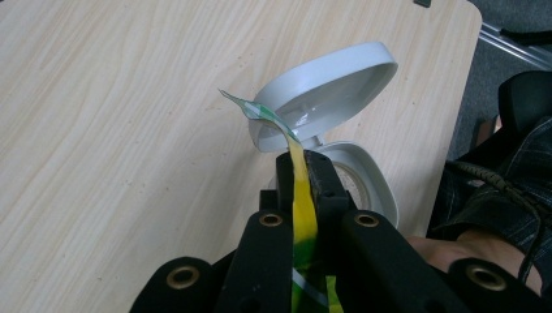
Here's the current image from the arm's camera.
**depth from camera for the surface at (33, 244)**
24.2 cm

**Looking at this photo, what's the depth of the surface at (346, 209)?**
8.2 cm

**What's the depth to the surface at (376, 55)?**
11.5 cm

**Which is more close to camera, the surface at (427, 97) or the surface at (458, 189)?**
the surface at (427, 97)

